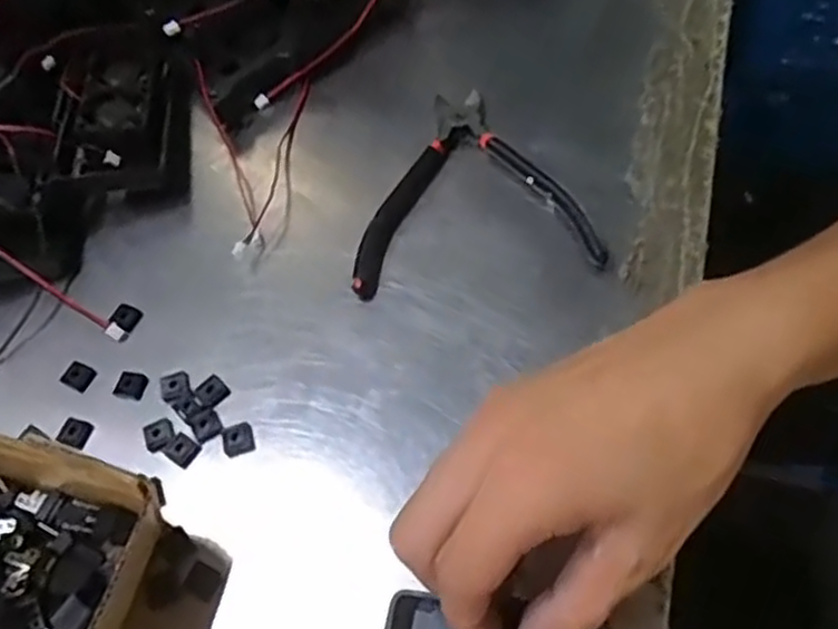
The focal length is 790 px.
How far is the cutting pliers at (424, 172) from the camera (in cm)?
42.7
